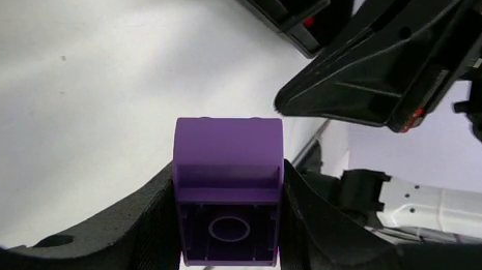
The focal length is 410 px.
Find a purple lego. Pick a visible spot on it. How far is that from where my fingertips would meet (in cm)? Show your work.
Where the fingertips would meet: at (231, 164), depth ~ 14.9 cm
Purple lego: at (226, 159), depth ~ 11.3 cm
Ahead = object depth - fingertip depth = 11.3 - 14.9 = -3.6 cm
Right of the fingertips ~ 0.0 cm
Down from the fingertips ~ -0.6 cm
Distance = sqrt(ahead**2 + right**2 + down**2) = sqrt((-3.6)**2 + 0.0**2 + (-0.6)**2) = 3.6 cm
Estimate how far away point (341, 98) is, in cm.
23.9
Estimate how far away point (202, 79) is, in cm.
40.3
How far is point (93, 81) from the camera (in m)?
0.286
